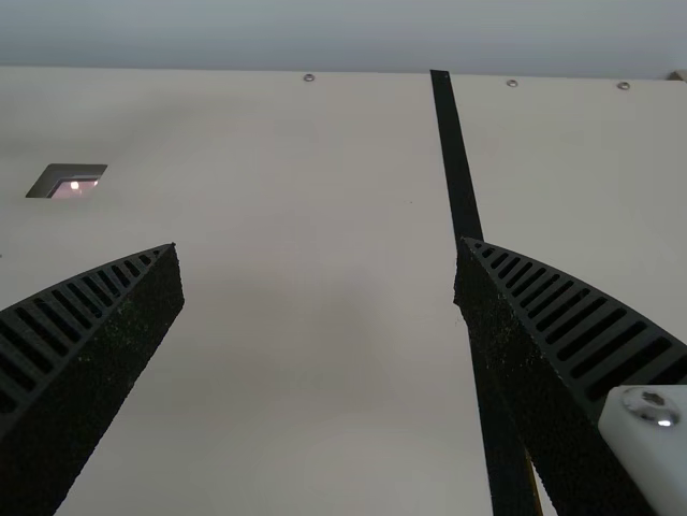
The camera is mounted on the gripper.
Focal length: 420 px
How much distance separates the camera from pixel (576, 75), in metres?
The camera is 0.580 m from pixel (576, 75).
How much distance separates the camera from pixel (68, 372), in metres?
The camera is 0.075 m from pixel (68, 372).
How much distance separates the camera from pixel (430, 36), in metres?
The camera is 0.558 m from pixel (430, 36).
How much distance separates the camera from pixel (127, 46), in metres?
The camera is 0.593 m from pixel (127, 46).
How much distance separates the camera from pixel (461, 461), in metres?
The camera is 0.250 m from pixel (461, 461).
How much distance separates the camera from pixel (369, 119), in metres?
The camera is 0.470 m from pixel (369, 119).
